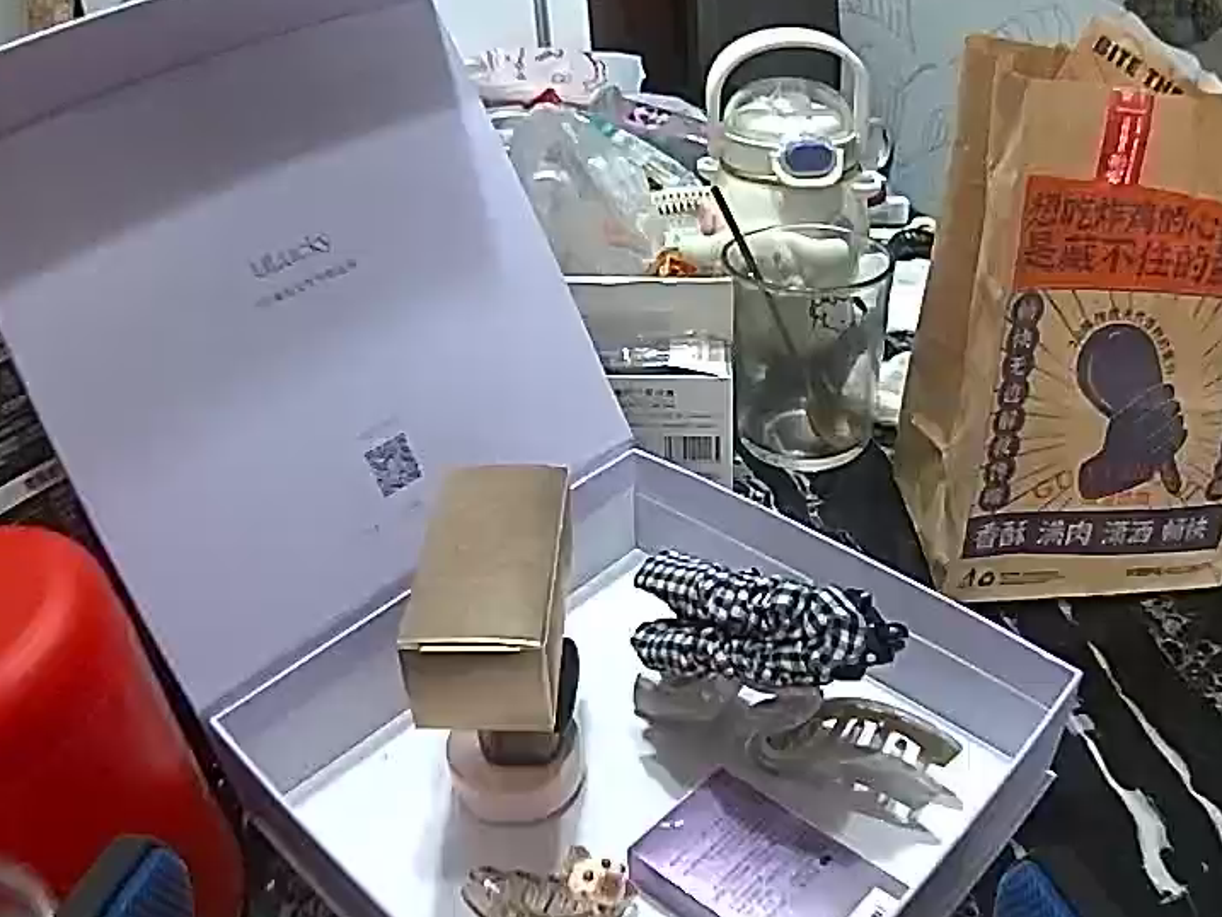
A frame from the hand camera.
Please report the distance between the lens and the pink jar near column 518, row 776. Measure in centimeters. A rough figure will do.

Close to 37 centimeters.

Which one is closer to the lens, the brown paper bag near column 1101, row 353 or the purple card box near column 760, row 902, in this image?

the purple card box

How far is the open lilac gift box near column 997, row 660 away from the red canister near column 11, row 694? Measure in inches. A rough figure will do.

They're about 13 inches apart.

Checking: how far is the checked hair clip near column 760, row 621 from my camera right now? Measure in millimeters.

Its depth is about 326 millimeters.

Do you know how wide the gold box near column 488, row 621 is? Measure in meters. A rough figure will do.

Somewhere near 0.05 meters.

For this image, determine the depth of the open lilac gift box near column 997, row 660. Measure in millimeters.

I'd say 365 millimeters.

